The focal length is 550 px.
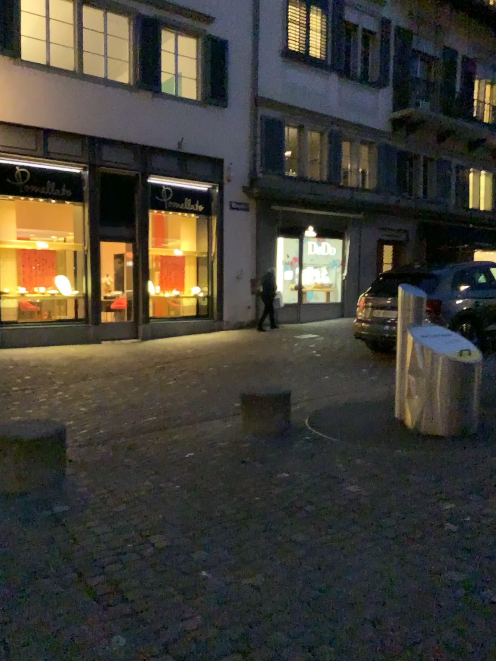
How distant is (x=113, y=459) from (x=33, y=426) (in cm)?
68

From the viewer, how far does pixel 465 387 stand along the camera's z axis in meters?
4.80

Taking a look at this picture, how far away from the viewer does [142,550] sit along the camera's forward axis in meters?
2.89

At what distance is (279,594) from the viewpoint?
242 cm

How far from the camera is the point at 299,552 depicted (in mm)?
2793

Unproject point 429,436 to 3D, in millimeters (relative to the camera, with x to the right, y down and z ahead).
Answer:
(1562, 972, 4730)

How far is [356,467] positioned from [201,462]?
1.19 m

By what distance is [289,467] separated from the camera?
13.6 feet

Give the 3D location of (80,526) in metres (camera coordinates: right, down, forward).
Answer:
(-0.97, 1.18, 3.20)

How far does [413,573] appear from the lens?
2551 mm

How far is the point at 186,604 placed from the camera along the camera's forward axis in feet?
7.79

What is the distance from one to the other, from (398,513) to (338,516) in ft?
1.14

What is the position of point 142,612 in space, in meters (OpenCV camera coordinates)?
(-0.44, 1.22, 2.33)

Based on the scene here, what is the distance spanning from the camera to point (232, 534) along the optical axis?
9.95 ft

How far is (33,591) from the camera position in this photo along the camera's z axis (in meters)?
2.53
